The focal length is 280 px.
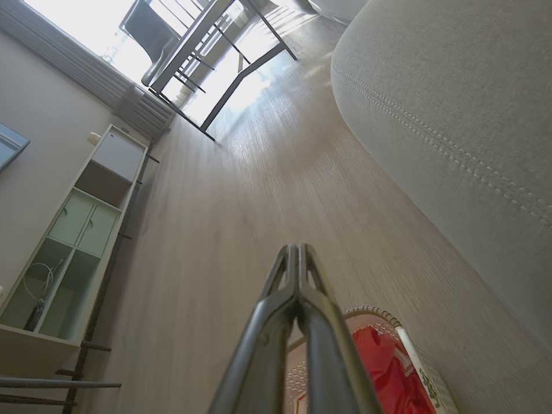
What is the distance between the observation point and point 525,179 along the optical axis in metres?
0.168

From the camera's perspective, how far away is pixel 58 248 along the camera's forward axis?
56.13 inches

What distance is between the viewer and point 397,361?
1.239ft

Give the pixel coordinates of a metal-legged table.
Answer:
(260,61)

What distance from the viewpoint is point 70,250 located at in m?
1.441

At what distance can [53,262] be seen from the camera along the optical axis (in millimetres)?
1436
